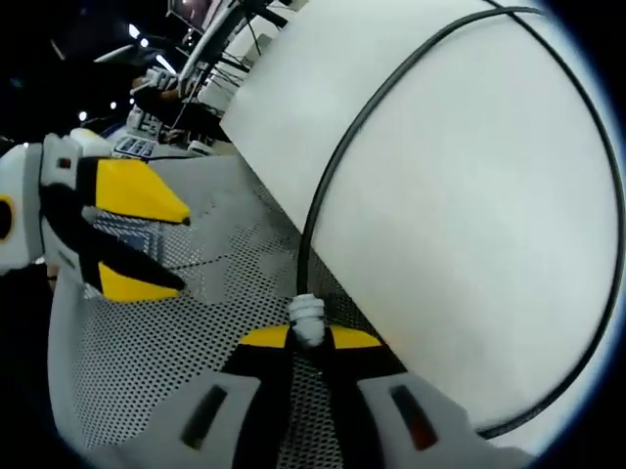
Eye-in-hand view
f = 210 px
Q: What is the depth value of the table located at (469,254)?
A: 7.3 cm.
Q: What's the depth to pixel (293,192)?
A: 16.2 cm.
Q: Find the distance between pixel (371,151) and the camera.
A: 11.7 cm.
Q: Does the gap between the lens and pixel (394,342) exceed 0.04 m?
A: Yep.
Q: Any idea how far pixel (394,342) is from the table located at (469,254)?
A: 5.7 cm.
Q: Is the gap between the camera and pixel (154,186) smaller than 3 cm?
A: Nope.
